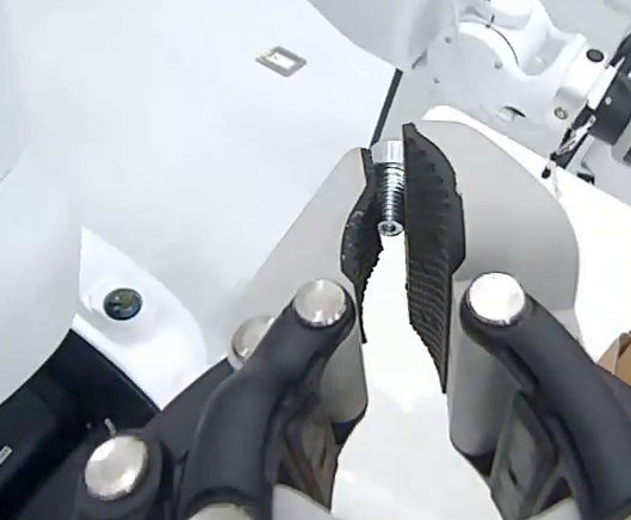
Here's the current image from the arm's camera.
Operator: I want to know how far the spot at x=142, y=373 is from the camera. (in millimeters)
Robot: Estimated at 774 millimeters.
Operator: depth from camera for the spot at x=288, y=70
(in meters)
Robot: The camera is 1.837 meters from the spot at x=288, y=70.
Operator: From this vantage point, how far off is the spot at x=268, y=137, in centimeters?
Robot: Looks like 163.2 centimeters.
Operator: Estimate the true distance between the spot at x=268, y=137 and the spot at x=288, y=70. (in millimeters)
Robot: About 334 millimeters apart.
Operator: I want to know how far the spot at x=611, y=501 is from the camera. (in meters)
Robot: 0.062 meters, roughly.
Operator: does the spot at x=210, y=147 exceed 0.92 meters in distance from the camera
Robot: Yep
